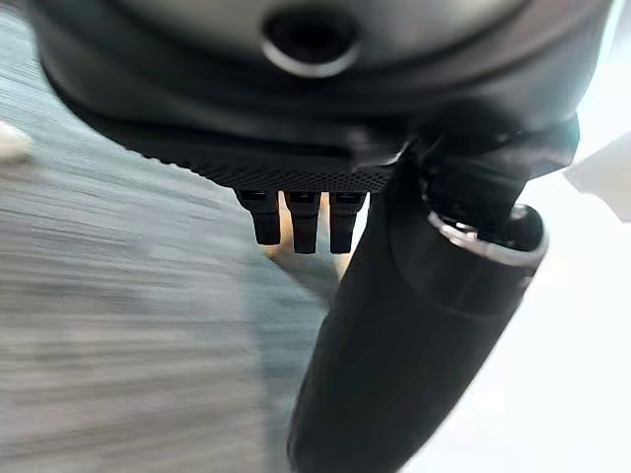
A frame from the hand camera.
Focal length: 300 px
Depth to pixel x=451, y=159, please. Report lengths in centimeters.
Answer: About 6.1 centimeters.
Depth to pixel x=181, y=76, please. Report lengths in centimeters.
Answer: About 4.7 centimeters.
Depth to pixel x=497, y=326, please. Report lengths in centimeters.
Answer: About 6.6 centimeters.
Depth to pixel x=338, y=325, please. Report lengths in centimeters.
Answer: About 7.9 centimeters.
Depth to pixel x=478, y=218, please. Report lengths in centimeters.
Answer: About 6.3 centimeters.
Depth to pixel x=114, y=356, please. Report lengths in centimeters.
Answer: About 54.6 centimeters.
